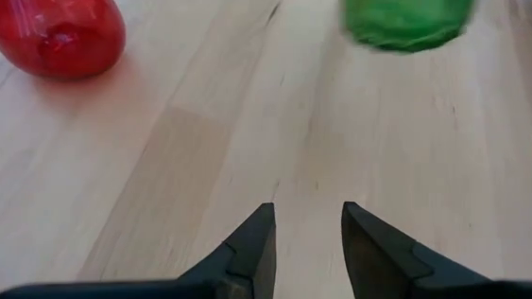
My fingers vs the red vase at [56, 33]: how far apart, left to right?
From here, 0.135 meters left.
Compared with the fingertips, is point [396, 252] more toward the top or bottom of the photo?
Point [396, 252] is nearer the bottom of the photo than the fingertips.
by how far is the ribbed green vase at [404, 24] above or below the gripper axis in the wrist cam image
Around 0.080 meters up, I think.
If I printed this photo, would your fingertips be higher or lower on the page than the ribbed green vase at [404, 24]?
The fingertips are lower in the photo.
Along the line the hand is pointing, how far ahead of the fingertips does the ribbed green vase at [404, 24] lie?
0.221 meters or so.
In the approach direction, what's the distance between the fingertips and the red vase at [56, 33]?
Around 0.091 meters forward.
